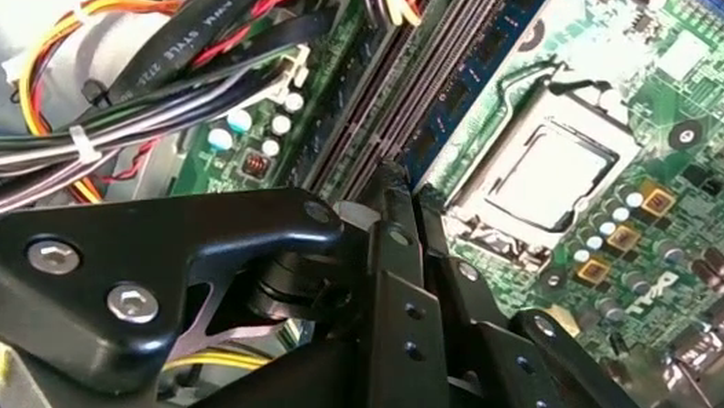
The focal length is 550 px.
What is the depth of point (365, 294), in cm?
9.8
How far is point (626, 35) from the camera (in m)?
0.174
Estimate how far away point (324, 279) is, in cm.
11.1
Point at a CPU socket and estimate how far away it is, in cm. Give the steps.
Pixel: (547, 177)
Endpoints: (484, 232), (598, 109)
Span in the image = √((598 - 484)² + (232 - 109)²) = 168 px
True span ≈ 5.9 cm
Depth = focal length · true span / span in the image = 550 · 5.9 / 168 = 19.3 cm
